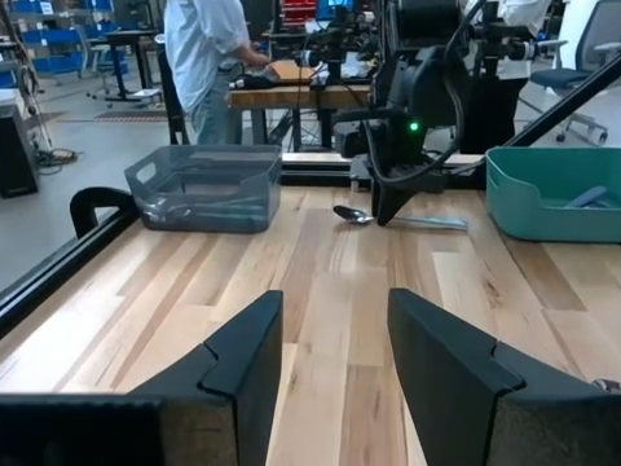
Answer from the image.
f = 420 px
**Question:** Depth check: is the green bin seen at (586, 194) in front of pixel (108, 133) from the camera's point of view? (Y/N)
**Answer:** Y.

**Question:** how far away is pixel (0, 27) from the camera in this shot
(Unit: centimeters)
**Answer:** I'd estimate 408.2 cm.

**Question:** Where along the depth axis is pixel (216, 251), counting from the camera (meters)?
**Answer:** It's about 0.513 m away.

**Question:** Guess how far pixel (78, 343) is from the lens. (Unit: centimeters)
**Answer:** Looks like 37.1 cm.

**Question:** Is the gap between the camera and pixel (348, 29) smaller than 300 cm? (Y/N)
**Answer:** Y.

